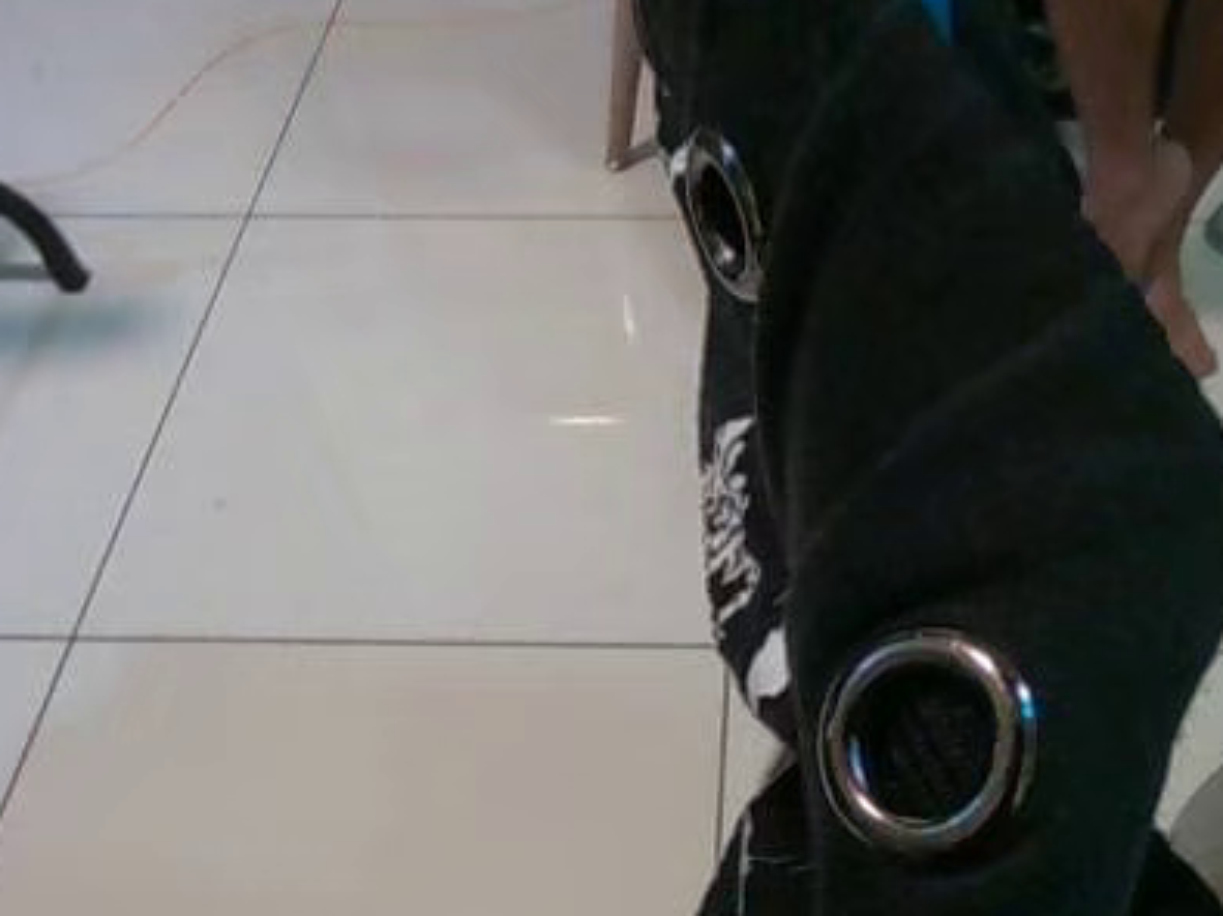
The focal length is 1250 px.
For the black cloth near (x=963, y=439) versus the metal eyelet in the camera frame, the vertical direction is up.
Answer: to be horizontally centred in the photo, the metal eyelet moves left.
